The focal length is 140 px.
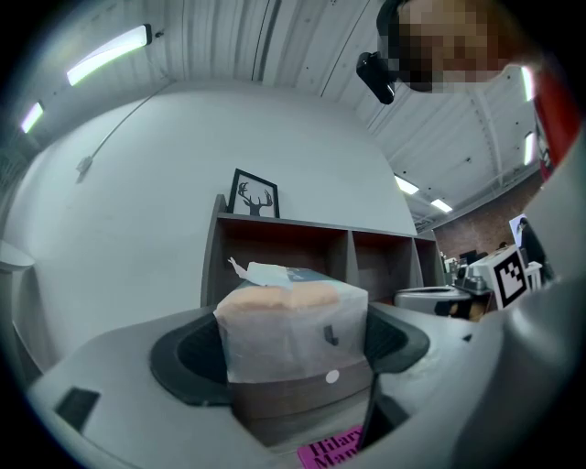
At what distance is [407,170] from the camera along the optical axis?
6.613ft

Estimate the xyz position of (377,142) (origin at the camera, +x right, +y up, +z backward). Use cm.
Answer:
(119.6, 130.4, -158.3)

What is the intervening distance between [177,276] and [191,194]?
25.9cm

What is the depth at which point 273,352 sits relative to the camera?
7.6 centimetres

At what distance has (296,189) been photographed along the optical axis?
506mm

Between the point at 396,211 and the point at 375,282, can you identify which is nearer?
the point at 375,282

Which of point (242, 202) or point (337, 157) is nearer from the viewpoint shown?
point (242, 202)

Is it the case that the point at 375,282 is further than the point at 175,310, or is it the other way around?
the point at 375,282

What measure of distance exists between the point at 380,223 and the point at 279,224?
52.2 cm

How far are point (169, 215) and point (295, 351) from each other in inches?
19.18

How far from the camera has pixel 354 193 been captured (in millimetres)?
599

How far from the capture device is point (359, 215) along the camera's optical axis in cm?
55.6

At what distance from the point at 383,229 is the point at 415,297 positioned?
51.7cm

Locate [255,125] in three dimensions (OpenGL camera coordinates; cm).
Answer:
(-19.7, 56.1, -59.8)

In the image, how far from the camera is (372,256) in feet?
1.61

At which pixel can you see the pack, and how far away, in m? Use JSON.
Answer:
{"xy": [291, 323], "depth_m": 0.079}

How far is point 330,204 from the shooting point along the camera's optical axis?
0.53 meters

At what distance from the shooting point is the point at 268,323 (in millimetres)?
78
